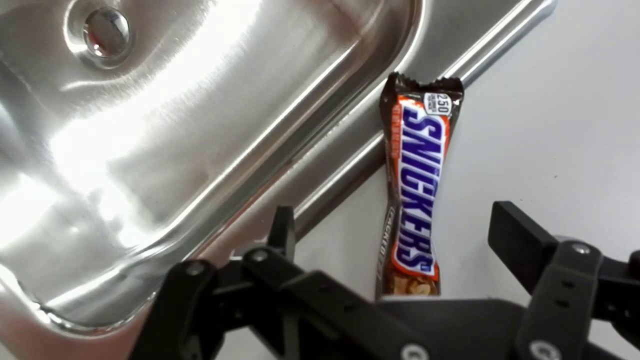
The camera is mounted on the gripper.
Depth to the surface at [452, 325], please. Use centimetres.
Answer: Around 8.9 cm.
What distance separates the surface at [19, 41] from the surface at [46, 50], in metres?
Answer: My estimate is 0.024 m.
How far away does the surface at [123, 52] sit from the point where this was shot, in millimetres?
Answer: I'd say 315 mm.
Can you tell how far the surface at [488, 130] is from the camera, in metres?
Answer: Its depth is about 0.203 m.
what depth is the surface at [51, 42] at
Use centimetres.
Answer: The surface at [51, 42] sits about 32.1 cm away.
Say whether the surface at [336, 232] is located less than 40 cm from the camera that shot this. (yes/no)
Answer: Yes
